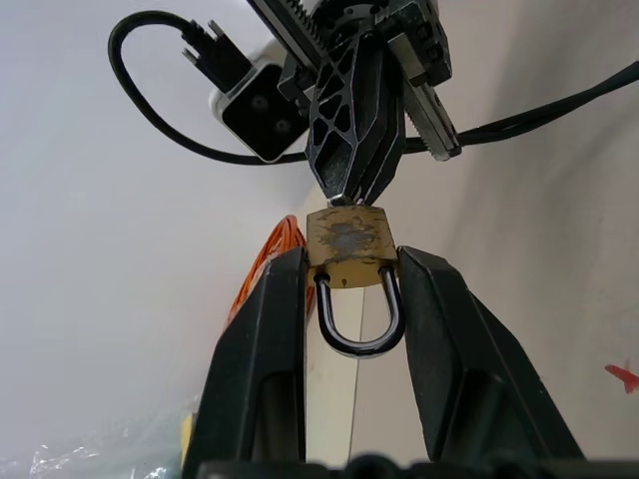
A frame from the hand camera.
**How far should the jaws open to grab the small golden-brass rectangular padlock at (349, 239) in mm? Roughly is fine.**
24 millimetres

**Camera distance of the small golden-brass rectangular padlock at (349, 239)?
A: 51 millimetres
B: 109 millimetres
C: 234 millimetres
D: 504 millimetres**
B

